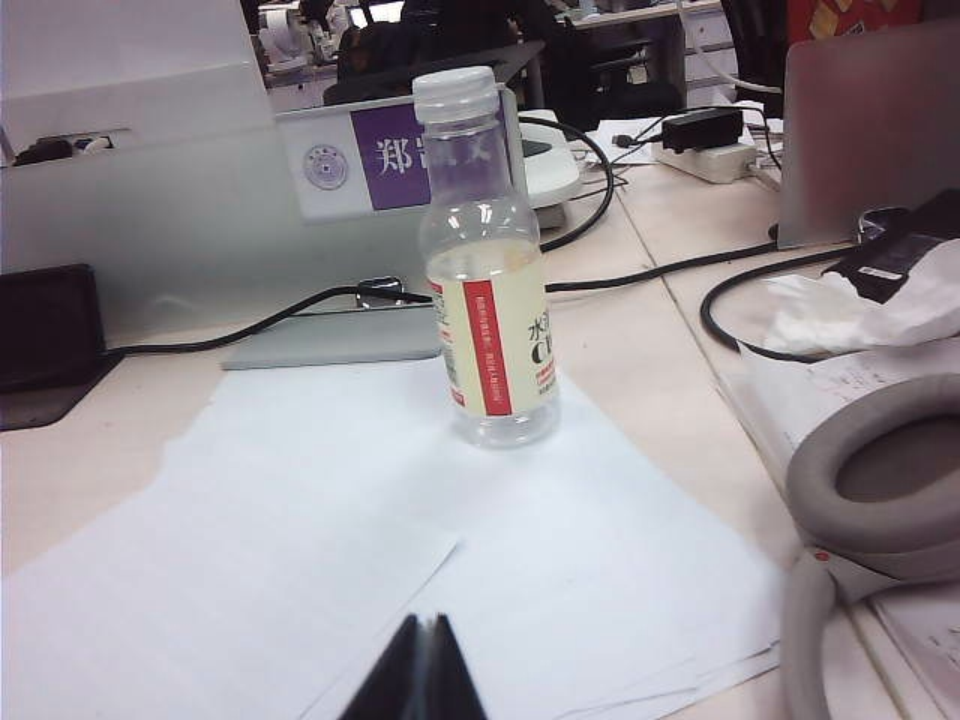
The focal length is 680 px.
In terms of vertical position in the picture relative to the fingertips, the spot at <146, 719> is further down.
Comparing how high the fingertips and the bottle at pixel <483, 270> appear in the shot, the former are lower.
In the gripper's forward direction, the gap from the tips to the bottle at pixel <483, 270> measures 255 millimetres.
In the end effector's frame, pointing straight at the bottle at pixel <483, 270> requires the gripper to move down.
